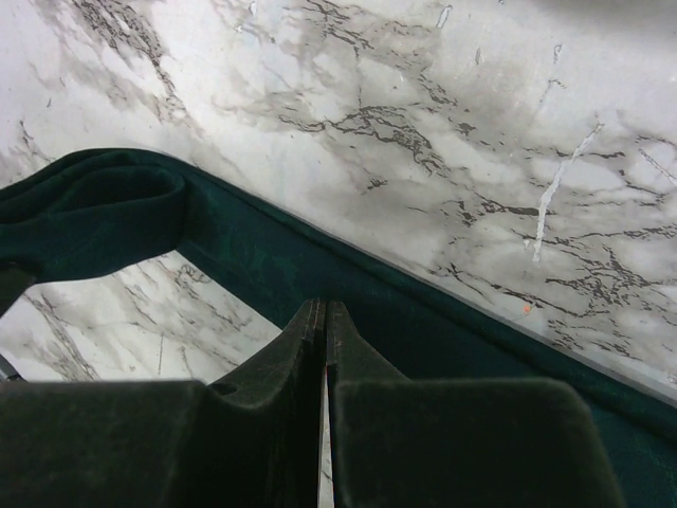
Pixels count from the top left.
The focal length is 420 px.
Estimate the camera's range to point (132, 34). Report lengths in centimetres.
19.1 centimetres

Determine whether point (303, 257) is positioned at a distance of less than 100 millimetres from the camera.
no

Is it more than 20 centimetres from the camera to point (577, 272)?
no

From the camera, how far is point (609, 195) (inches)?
4.6 inches

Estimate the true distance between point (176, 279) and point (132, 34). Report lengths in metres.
0.119 metres

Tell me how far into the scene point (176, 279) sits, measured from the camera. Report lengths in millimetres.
219 millimetres

